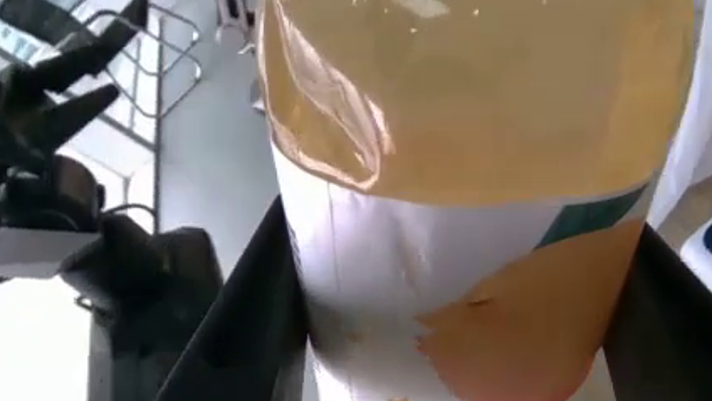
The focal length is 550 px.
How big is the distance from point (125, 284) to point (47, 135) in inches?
5.85

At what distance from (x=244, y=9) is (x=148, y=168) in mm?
1312

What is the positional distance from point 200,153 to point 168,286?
2.265 m

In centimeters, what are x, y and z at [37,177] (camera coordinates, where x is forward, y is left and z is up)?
(48.4, 26.8, 1.9)

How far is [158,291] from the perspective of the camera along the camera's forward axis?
544 millimetres

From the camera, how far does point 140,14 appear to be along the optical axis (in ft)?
9.702

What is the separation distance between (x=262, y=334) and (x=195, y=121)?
2996mm

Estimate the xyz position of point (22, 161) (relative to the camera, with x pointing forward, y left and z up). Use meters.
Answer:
(0.461, 0.266, 0.030)

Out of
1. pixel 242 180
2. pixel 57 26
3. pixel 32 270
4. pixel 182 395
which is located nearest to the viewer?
pixel 182 395

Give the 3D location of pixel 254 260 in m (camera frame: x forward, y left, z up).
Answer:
(0.101, 0.018, -0.011)

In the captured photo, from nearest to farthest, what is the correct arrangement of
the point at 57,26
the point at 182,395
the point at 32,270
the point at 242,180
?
the point at 182,395, the point at 32,270, the point at 242,180, the point at 57,26

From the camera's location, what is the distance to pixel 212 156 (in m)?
2.626

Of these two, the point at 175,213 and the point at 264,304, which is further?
the point at 175,213

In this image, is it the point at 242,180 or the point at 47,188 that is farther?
the point at 242,180

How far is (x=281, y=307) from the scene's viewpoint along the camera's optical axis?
91 mm

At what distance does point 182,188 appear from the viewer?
2654 mm

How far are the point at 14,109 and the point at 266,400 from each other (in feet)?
1.582

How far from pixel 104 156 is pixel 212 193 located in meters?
0.888

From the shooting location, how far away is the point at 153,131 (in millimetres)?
3193

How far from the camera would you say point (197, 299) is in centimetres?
53.6

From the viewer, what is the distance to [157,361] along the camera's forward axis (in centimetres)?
50.4

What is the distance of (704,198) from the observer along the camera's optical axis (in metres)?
0.386

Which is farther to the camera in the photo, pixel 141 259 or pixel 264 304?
pixel 141 259
